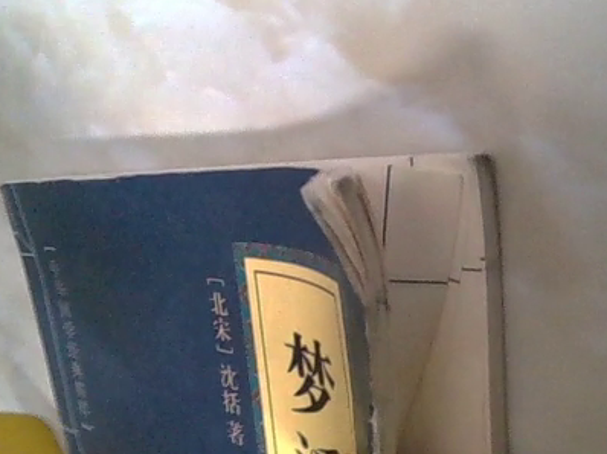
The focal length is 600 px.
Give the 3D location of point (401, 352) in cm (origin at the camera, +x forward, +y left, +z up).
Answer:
(9.0, -1.5, -1.9)

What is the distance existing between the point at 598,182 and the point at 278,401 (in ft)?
0.227

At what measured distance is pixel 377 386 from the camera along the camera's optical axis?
86 millimetres

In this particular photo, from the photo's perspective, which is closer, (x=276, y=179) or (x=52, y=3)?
(x=276, y=179)

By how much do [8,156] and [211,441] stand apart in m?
0.099

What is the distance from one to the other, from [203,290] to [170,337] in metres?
0.017

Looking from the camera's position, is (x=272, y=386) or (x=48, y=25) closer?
(x=272, y=386)

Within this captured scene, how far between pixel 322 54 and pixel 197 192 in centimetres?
3.7

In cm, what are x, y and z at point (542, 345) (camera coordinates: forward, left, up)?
(7.9, -3.3, -1.6)

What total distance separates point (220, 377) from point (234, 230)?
0.031 meters

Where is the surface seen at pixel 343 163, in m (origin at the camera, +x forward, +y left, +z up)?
(0.095, -0.007, 0.010)

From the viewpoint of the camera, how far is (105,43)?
133 mm

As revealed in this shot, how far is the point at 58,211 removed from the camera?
0.148 m

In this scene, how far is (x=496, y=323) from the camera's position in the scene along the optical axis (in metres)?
0.082

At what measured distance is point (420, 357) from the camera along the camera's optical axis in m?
0.089

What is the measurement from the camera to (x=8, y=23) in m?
0.158

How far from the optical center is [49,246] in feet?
0.505

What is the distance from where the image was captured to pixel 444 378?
0.087m

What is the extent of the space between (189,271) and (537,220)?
0.070 meters

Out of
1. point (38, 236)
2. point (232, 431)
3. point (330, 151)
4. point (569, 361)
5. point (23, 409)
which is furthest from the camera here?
point (23, 409)

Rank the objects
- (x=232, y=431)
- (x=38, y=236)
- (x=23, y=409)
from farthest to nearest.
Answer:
1. (x=23, y=409)
2. (x=38, y=236)
3. (x=232, y=431)

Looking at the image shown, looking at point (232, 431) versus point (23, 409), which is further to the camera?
point (23, 409)

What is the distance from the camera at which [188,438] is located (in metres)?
0.133
